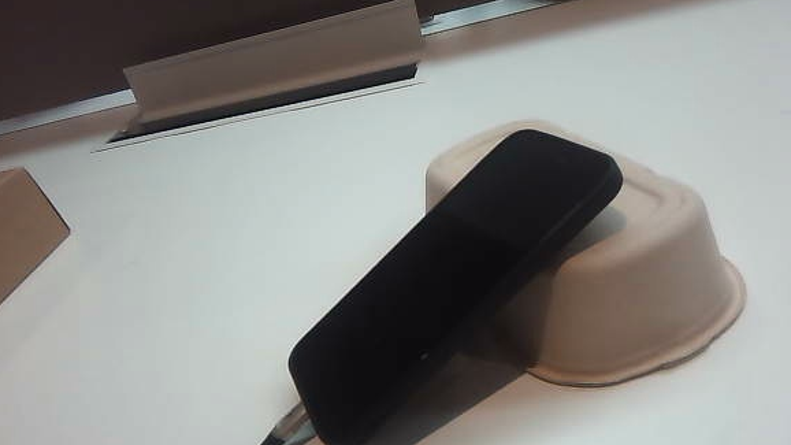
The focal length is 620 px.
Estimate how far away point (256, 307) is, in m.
0.378
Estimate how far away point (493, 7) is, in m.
0.728
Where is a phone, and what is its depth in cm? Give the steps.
Position in the image: (400, 356)
Endpoints: (324, 442), (610, 156)
Apparent size = √((610 - 324)² + (442 - 156)²) = 404 px
Real size ≈ 16.4 cm
Depth = focal length × real size / apparent size = 620 × 16.4 / 404 = 25.2 cm
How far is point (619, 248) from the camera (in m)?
0.251
